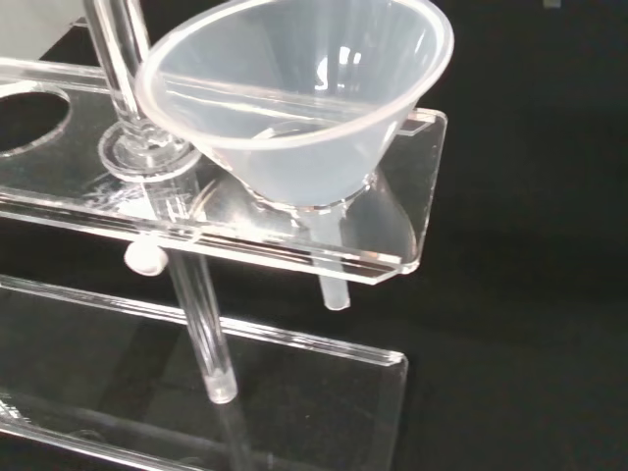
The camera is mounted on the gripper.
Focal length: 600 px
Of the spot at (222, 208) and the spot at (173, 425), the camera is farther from the spot at (173, 425).
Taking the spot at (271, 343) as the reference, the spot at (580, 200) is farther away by 84 millimetres.
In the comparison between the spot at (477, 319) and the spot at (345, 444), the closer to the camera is the spot at (345, 444).
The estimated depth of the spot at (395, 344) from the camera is 369 millimetres.
